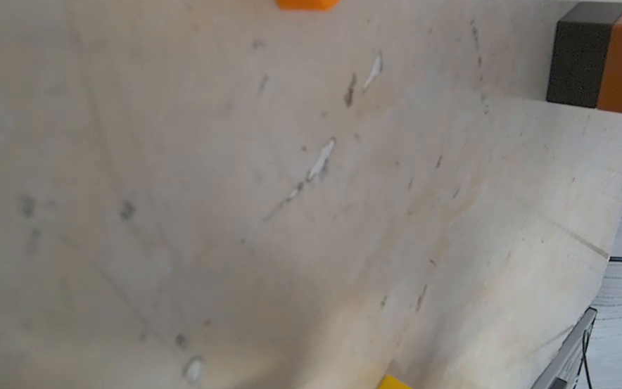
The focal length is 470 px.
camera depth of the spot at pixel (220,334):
8.2 cm
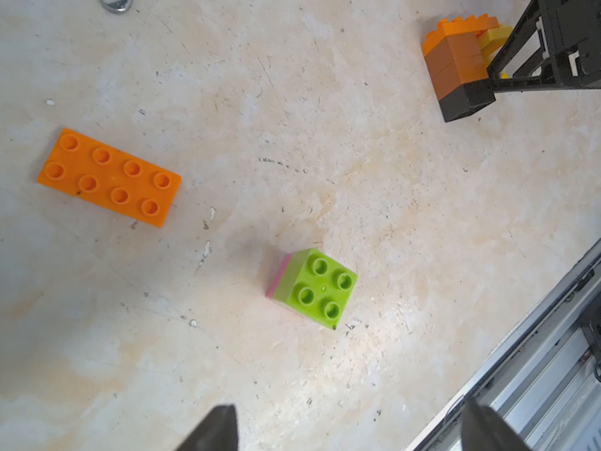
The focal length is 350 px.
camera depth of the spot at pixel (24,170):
20.9 cm
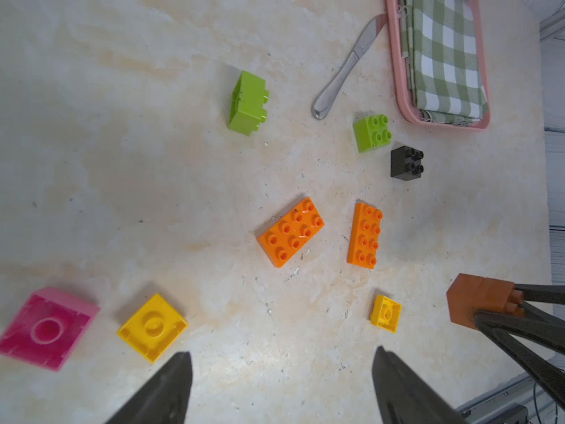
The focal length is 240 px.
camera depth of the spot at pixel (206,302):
18.4 cm
